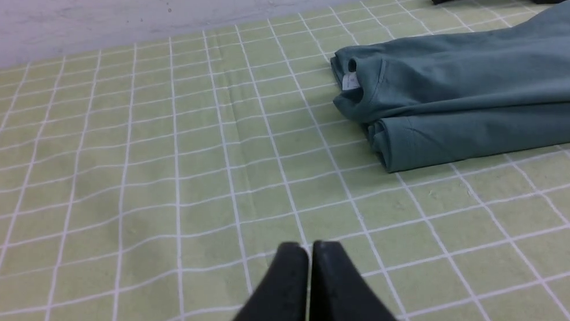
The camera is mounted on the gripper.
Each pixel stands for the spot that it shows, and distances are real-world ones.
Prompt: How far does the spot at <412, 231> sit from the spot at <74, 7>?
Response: Looks like 56.9 cm.

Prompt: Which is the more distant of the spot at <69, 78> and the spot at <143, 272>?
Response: The spot at <69, 78> is the more distant one.

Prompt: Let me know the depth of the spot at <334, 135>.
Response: I'd estimate 50.7 cm.

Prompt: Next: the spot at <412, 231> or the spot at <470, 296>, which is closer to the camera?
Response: The closer one is the spot at <470, 296>.

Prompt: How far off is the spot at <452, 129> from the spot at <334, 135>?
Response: roughly 11.7 cm

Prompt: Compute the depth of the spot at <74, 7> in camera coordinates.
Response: Looks like 72.1 cm.

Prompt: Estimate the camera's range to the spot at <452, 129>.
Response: Around 43.5 cm.

